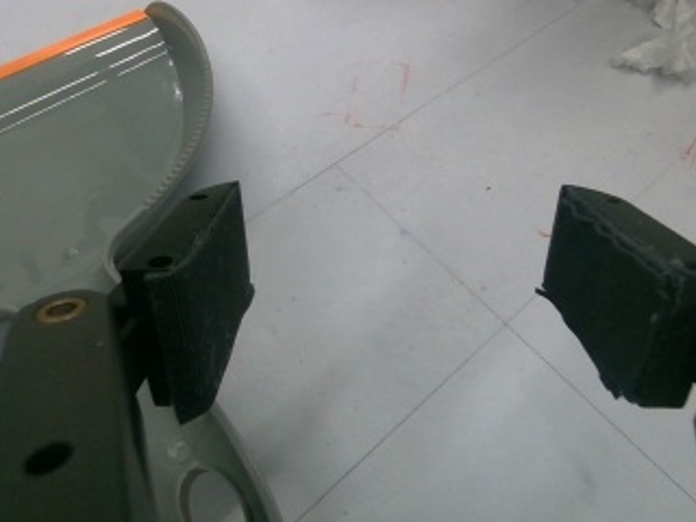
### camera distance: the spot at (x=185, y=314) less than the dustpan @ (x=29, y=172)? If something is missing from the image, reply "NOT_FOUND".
yes

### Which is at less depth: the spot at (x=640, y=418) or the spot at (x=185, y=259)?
the spot at (x=185, y=259)

